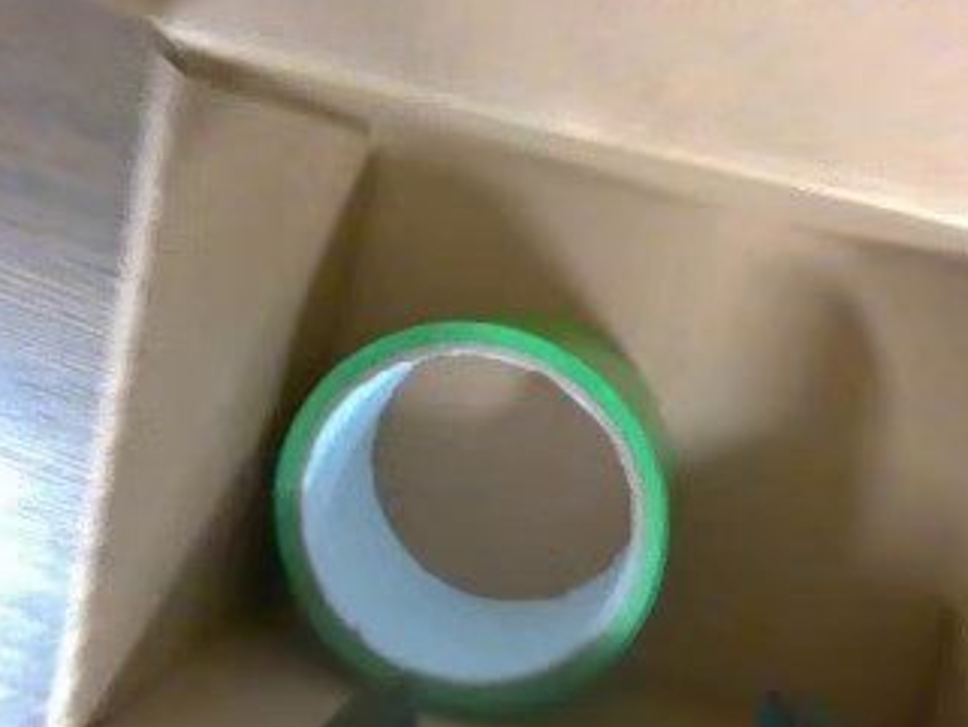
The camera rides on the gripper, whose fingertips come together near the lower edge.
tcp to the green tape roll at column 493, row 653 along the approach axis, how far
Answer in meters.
0.118 meters
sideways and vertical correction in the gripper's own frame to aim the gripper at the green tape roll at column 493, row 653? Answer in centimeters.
2.4 centimeters to the left, 9.5 centimeters down
